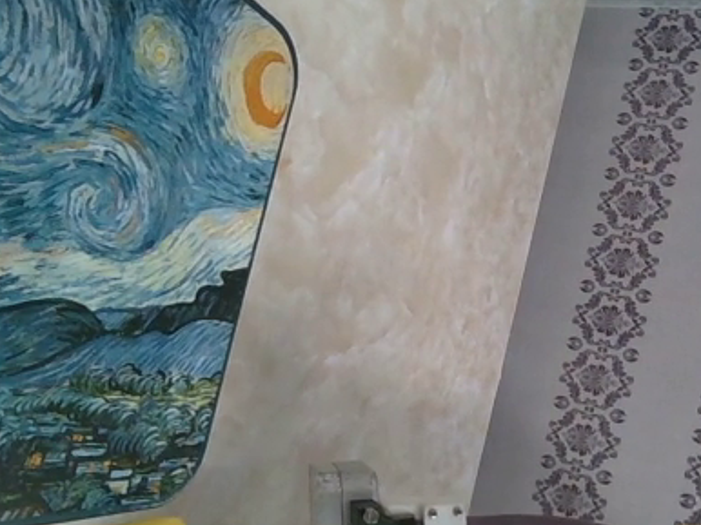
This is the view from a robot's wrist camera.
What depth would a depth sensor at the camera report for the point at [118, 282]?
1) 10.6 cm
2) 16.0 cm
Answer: 2
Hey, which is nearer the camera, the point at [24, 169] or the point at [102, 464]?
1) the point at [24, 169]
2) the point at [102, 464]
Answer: 1
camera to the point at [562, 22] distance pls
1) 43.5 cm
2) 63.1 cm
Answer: 2
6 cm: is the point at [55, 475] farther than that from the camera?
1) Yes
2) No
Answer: 1
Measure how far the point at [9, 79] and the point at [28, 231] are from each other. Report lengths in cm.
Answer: 2.8 cm.
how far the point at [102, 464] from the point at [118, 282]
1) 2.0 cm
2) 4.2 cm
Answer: 2
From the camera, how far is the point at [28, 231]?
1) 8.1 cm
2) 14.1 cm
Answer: 2
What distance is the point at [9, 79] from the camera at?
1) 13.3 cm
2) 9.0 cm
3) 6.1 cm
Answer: 1
